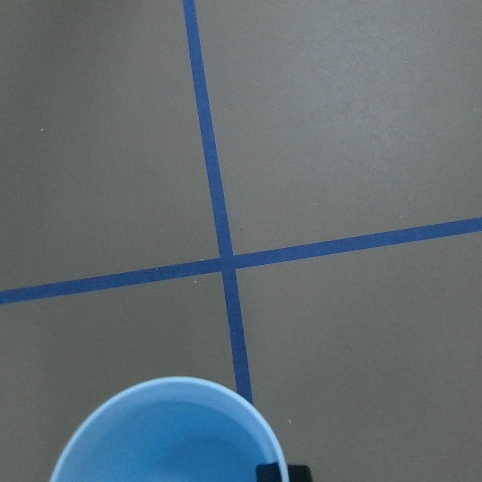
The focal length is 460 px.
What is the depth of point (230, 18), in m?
0.386
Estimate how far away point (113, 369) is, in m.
0.323
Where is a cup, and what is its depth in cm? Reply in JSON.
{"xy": [174, 429], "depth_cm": 21.8}
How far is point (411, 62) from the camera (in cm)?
36.6
